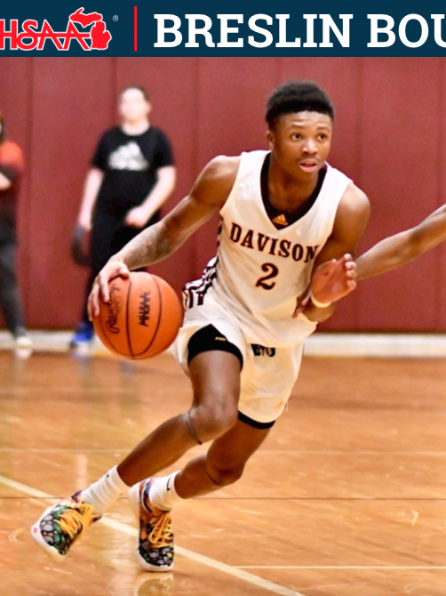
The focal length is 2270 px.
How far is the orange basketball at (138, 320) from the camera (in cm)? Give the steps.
Endpoints: (93, 319), (183, 319)
Actual size ≈ 30.2 cm
Size in the image = 183 − 93 = 90 px
Depth = focal length × actual size ÷ size in the image = 2270 × 30.2 ÷ 90 = 761.7 cm
